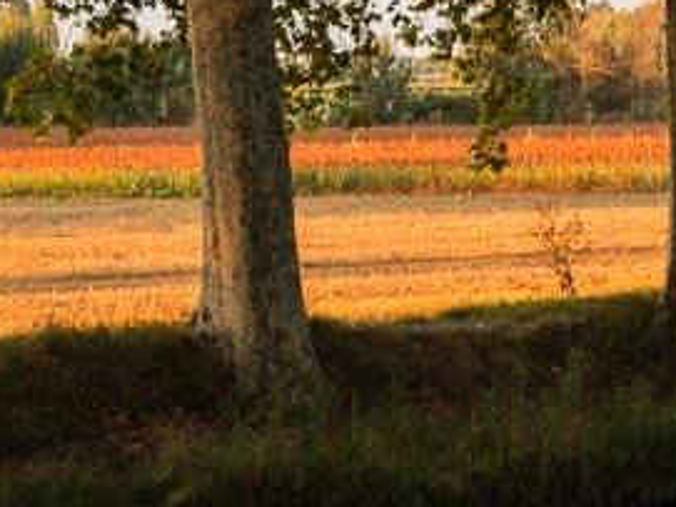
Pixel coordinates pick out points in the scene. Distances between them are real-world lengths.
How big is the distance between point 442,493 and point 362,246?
19.7 meters

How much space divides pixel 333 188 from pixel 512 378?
33.6 meters

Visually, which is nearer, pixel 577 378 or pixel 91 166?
pixel 577 378

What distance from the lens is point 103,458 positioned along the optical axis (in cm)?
1165

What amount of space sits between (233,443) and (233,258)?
1932 mm

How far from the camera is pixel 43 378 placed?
518 inches

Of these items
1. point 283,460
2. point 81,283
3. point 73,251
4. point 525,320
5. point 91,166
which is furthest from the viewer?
point 91,166

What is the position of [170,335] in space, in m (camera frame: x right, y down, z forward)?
(-1.38, 0.68, 13.90)

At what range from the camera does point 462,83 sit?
17442 millimetres

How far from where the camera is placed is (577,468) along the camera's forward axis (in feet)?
39.8

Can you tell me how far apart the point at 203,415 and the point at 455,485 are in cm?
227

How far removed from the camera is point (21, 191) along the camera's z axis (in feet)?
159

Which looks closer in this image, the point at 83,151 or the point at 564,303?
the point at 564,303

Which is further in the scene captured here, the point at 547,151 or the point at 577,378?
the point at 547,151

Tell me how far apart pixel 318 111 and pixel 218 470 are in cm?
596

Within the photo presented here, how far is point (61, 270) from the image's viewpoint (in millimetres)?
27517

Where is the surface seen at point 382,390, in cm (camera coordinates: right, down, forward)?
(38, 114, 1383)

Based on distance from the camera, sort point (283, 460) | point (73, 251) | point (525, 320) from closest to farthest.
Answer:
1. point (283, 460)
2. point (525, 320)
3. point (73, 251)

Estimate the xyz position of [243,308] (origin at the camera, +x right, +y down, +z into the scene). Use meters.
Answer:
(-0.74, 0.43, 13.15)

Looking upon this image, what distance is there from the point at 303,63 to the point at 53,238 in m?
18.3

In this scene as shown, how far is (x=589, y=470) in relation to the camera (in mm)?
12114

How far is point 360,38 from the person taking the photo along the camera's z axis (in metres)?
16.4

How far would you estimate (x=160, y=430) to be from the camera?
40.3ft
